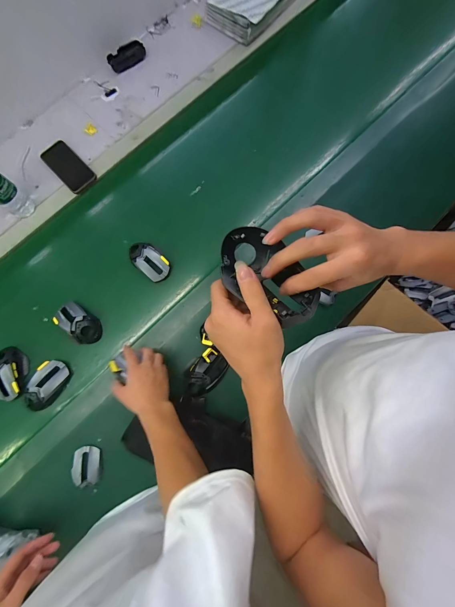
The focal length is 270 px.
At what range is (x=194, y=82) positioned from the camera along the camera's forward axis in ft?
2.469

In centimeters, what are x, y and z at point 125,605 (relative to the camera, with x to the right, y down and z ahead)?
(-10.4, 30.9, 27.8)

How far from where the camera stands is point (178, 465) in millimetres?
377

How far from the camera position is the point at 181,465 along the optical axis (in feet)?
1.235

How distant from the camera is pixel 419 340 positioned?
32.1cm

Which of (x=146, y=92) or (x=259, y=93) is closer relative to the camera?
(x=146, y=92)

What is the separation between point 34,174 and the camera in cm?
71.0

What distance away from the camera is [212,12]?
751 mm

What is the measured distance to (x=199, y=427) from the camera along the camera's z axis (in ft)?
1.838

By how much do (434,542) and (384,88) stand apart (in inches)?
70.97

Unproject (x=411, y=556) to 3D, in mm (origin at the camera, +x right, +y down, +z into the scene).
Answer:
(118, 163, 175)

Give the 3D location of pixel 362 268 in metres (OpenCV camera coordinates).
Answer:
(0.125, -0.032, 0.252)

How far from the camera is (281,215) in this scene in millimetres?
693

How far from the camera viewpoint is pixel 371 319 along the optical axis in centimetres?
68.4

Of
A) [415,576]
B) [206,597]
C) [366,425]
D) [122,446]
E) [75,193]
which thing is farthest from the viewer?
[75,193]

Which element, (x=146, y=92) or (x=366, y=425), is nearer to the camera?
(x=366, y=425)

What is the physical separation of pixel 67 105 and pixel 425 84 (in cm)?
99.6

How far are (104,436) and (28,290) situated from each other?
409mm

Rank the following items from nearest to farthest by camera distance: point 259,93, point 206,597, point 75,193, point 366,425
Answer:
1. point 206,597
2. point 366,425
3. point 75,193
4. point 259,93

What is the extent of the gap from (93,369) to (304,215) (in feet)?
1.931

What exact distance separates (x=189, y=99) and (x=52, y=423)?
2.943 ft

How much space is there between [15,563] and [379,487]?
55.9cm

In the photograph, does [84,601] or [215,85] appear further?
[215,85]
